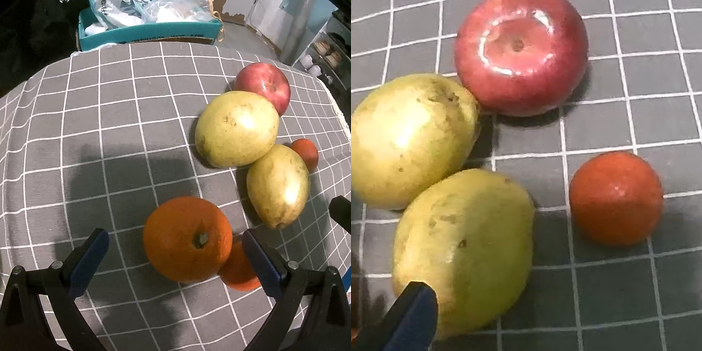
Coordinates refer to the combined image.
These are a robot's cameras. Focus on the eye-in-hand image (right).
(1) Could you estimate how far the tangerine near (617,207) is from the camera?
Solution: 0.176 meters
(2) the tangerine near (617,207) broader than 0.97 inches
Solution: yes
